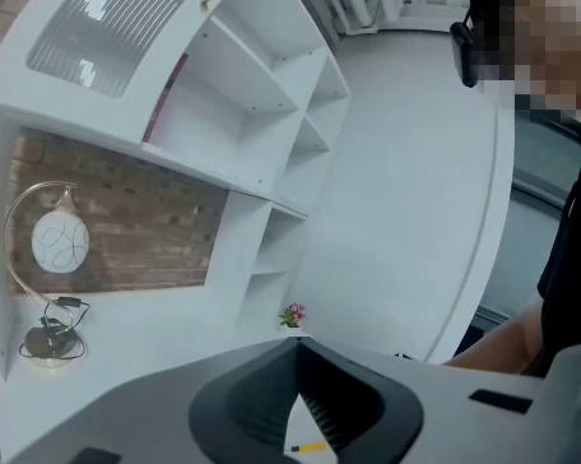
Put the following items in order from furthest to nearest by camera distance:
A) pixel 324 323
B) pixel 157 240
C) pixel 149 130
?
pixel 324 323 → pixel 157 240 → pixel 149 130

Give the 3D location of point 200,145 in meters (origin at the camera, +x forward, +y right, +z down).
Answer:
(0.611, -0.315, -0.303)

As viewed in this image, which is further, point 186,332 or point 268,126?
point 268,126

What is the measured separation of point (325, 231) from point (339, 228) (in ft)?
0.258

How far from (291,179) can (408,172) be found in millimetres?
585

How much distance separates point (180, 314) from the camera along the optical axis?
649 millimetres

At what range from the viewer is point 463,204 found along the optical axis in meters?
0.690

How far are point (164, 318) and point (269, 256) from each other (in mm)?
540

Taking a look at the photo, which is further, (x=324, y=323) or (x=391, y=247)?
(x=324, y=323)

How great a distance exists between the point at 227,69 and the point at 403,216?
906 millimetres

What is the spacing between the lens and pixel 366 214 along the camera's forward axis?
3.015ft

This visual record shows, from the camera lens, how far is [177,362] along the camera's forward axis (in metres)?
0.429

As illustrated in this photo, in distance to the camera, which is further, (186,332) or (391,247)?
(391,247)

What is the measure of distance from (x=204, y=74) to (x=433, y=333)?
4.458 feet

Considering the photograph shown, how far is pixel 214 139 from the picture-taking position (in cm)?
64.6

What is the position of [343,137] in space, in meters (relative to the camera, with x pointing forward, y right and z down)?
(1.031, 0.304, -0.556)

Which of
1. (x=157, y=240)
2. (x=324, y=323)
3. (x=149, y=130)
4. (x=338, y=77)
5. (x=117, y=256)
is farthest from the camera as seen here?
(x=324, y=323)

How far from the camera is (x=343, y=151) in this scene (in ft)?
3.350

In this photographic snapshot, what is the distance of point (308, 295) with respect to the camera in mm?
1016

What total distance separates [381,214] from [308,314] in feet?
2.143

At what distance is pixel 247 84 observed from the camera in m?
0.525

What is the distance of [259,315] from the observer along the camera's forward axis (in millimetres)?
838

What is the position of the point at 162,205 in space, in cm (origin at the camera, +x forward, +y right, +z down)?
(63.6, -47.4, -10.0)
